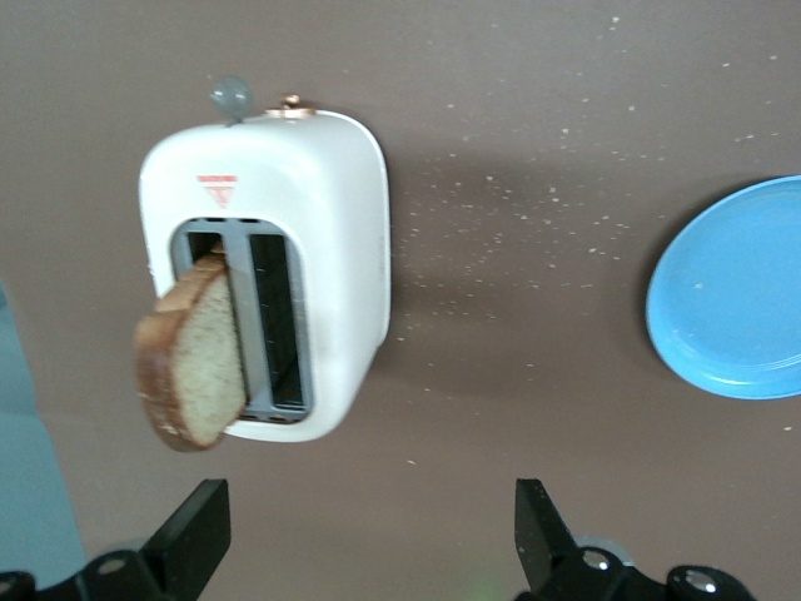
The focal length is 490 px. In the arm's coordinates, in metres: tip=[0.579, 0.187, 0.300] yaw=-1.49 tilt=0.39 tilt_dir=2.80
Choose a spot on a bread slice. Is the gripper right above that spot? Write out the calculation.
Bread slice: at (190, 381)
Where the gripper would land: (447, 230)
Offset right in the image ≈ -0.131 m
Offset up in the image ≈ -0.031 m
Image right, in the arm's axes = (cos(yaw), sin(yaw)) = (cos(-1.49), sin(-1.49)) = (0.081, -0.997)
Image up, in the arm's axes = (-sin(yaw), cos(yaw)) = (0.997, 0.081)
Move = offset right × image right + offset up × image up = -0.131 × (0.081, -0.997) + (-0.031) × (0.997, 0.081) = (-0.042, 0.128) m
Target = tip + move = (0.579, 0.187) + (-0.042, 0.128) = (0.537, 0.315) m
Distance to move = √((-0.042)² + 0.128²) = 0.135 m
Lined up (within 0.02 m)? 0.135 ≥ 0.02, so no
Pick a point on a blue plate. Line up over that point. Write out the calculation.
Blue plate: at (724, 293)
Where the gripper would land: (447, 230)
Offset right in the image ≈ 0.241 m
Offset up in the image ≈ -0.048 m
Image right, in the arm's axes = (cos(yaw), sin(yaw)) = (cos(-1.49), sin(-1.49)) = (0.081, -0.997)
Image up, in the arm's axes = (-sin(yaw), cos(yaw)) = (0.997, 0.081)
Move = offset right × image right + offset up × image up = 0.241 × (0.081, -0.997) + (-0.048) × (0.997, 0.081) = (-0.028, -0.244) m
Target = tip + move = (0.579, 0.187) + (-0.028, -0.244) = (0.551, -0.057) m
Distance to move = √((-0.028)² + (-0.244)²) = 0.246 m
Lined up to begin with (within 0.02 m)? 0.246 ≥ 0.02, so no
